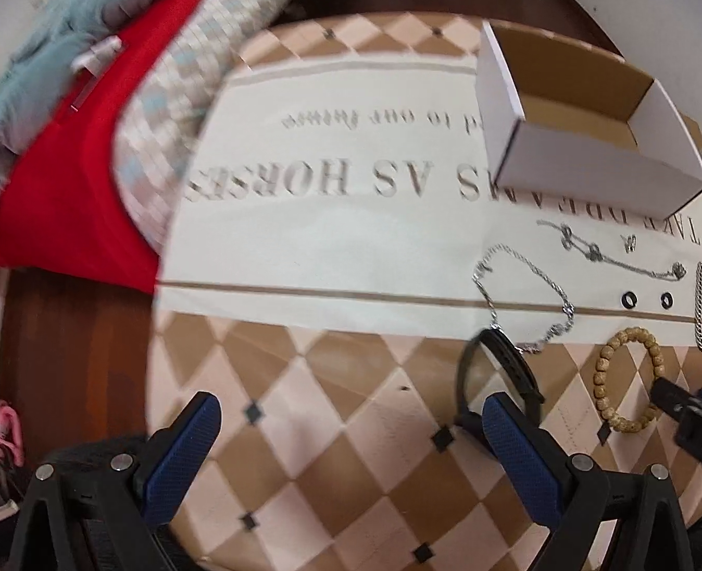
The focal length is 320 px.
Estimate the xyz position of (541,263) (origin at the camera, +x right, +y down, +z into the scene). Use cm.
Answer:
(12.8, -1.6, 18.8)

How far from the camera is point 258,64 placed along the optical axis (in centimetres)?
28.7

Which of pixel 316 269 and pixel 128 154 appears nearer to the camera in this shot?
pixel 316 269

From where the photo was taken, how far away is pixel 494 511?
15.0 centimetres

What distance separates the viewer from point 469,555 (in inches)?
5.61

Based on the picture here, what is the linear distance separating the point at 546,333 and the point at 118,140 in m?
0.436

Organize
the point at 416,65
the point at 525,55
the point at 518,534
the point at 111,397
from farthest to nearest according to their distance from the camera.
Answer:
1. the point at 111,397
2. the point at 416,65
3. the point at 525,55
4. the point at 518,534

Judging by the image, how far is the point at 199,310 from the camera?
0.215 metres

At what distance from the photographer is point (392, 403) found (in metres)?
0.180

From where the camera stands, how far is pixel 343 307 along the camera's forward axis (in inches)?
7.87

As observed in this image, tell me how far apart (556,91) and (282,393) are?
0.345 metres

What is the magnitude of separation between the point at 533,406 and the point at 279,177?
0.781ft

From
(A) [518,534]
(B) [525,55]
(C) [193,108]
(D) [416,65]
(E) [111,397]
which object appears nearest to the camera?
(A) [518,534]

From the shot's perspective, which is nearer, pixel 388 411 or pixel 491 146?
pixel 388 411

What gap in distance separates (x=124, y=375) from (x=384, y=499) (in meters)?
0.876

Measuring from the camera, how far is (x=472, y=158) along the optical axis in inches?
8.48

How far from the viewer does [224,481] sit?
0.589 ft

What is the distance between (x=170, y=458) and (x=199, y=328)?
15.6cm

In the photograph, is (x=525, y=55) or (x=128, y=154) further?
(x=128, y=154)

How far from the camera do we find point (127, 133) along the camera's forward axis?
0.263m

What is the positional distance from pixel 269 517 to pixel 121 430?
83.7 cm

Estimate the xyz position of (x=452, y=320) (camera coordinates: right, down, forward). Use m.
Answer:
(0.062, 0.021, 0.188)

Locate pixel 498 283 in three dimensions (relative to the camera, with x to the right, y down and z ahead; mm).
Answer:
(94, -2, 189)
